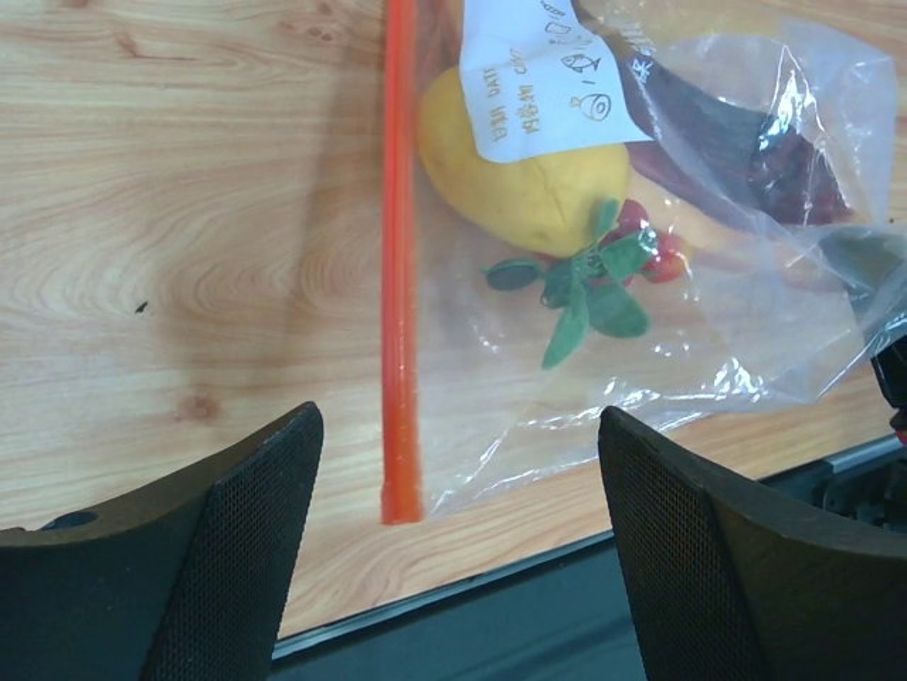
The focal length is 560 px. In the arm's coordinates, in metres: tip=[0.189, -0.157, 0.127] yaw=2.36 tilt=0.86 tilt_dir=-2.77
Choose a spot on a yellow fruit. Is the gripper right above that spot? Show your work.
Yellow fruit: pixel (540, 202)
Spot straight below the gripper: (413, 398)
Error right in the image ≈ 0.053 m
Error up in the image ≈ 0.068 m
Image right, in the arm's axes = (cos(yaw), sin(yaw)) = (cos(2.36), sin(2.36)) = (-0.710, 0.704)
Image up, in the arm's axes = (-sin(yaw), cos(yaw)) = (-0.704, -0.710)
Move = error right × image right + error up × image up = 0.053 × (-0.710, 0.704) + 0.068 × (-0.704, -0.710) = (-0.086, -0.011) m
Goal = tip + move = (0.189, -0.157) + (-0.086, -0.011) = (0.103, -0.168) m
Length of the move = √((-0.086)² + (-0.011)²) = 0.087 m
Lined up (within 0.02 m)? 0.087 ≥ 0.02, so no
